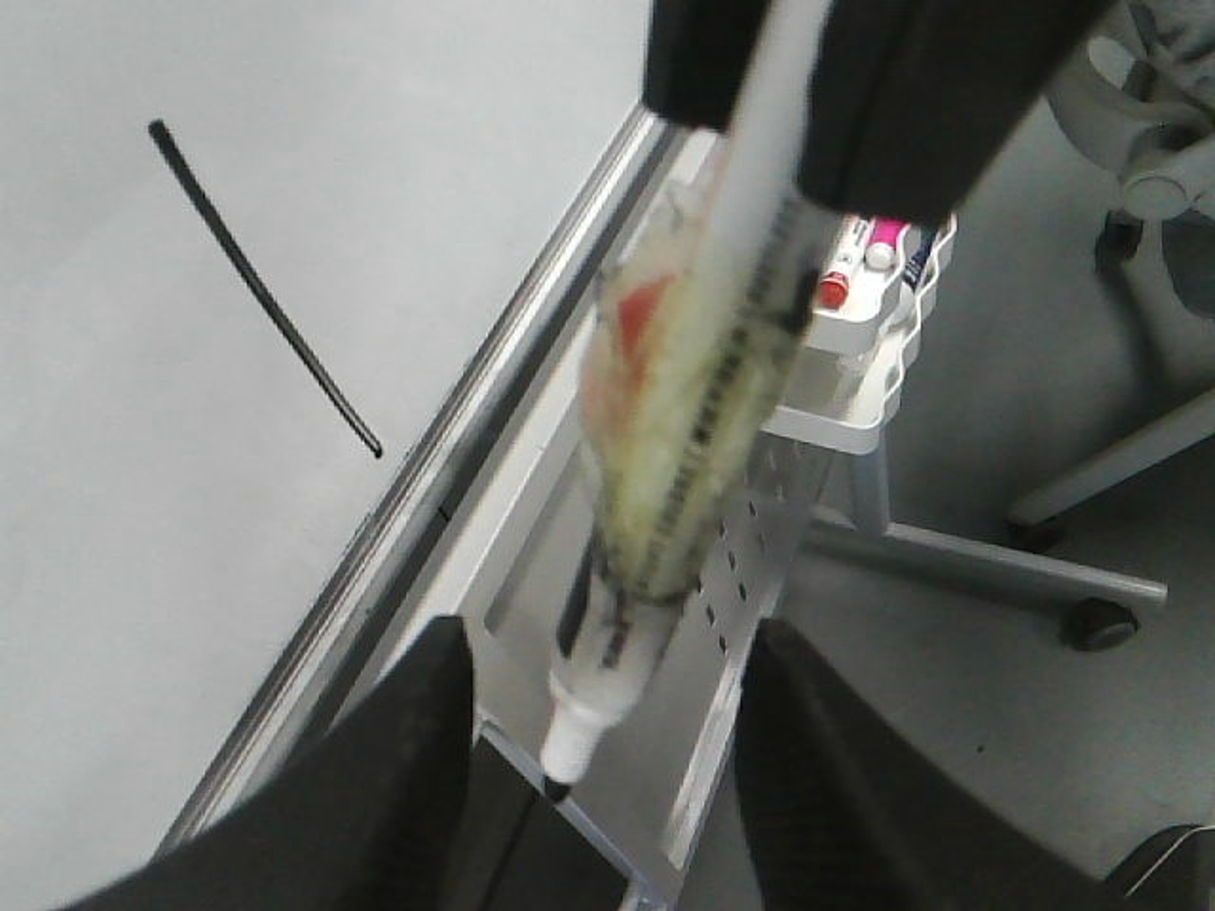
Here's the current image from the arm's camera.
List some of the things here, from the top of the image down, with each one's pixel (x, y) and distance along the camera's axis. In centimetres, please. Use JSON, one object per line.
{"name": "thin black stick", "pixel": [158, 130], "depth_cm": 17.9}
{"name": "white rolling cart", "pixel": [866, 306], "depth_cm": 45.2}
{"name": "office chair base", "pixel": [1140, 454], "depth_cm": 87.5}

